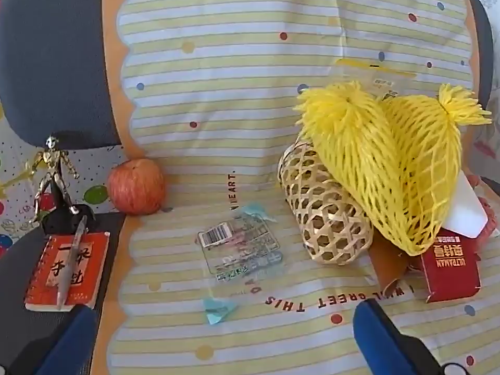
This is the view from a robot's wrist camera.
**In the photo, is the gold figurine right or left of the apple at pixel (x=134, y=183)?**
Left.

**Tell me whether the red notebook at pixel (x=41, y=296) needs to go down or up in the image to reach the gold figurine.**
Up.

**Image-space vertical direction needed to move the red notebook onto the apple: up or down?**
Up.

**In comparison with the apple, is the red notebook positioned left or right in the photo?**
Left.

